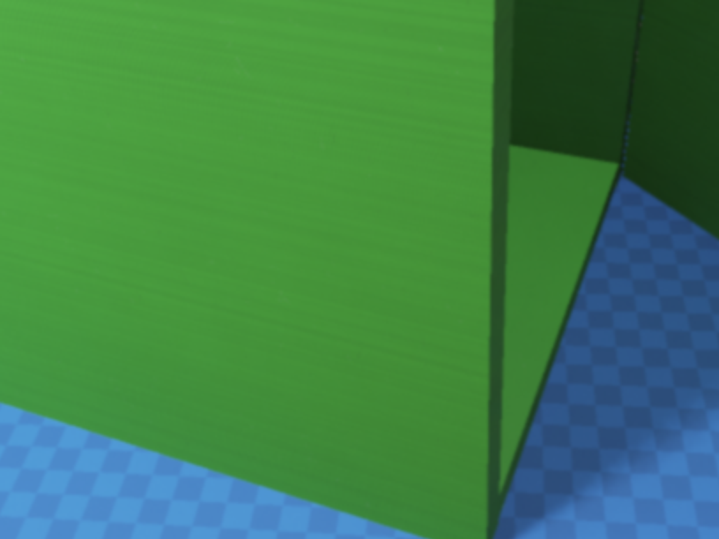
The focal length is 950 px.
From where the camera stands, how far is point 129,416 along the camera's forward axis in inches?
15.93

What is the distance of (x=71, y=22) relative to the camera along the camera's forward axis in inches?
10.52

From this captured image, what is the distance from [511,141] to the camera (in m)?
0.535

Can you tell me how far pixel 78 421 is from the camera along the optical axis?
1.399ft

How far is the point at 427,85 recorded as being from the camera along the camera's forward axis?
23.3 centimetres

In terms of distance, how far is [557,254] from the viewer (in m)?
0.466

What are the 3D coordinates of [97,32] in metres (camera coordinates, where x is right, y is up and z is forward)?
(-0.073, 0.066, 0.266)

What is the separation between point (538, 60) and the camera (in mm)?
494

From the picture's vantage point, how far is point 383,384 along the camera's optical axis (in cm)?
32.0

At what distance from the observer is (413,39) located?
0.740 ft

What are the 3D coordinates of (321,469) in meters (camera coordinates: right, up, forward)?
(-0.015, -0.078, 0.371)

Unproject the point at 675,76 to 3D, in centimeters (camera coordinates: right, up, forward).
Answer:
(15.6, 9.5, 46.1)
